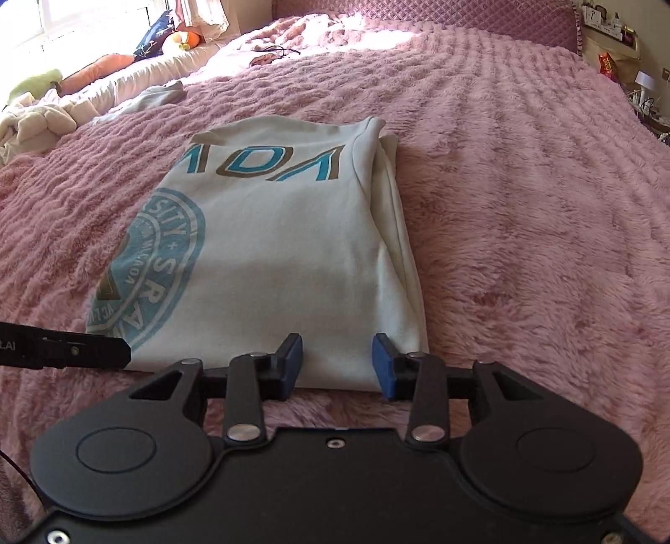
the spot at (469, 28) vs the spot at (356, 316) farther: the spot at (469, 28)
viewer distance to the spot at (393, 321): 6 in
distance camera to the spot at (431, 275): 8 in
